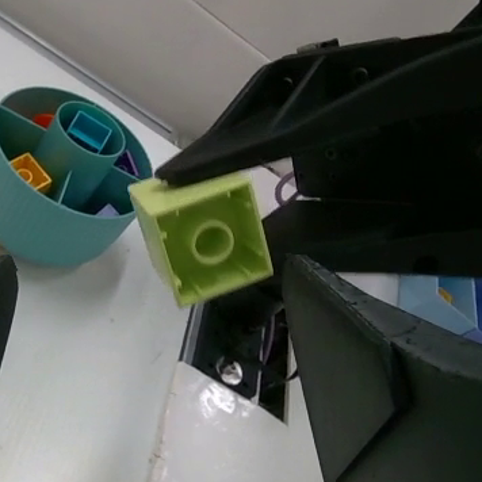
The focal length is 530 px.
For someone behind the camera facing the same way, is the orange lego @ (30,172) on their left-hand side?
1: yes
2: no
1
Hit the orange lego @ (30,172) from its left side, as seen in the image: would it move toward the picture's middle?
1: yes
2: no
1
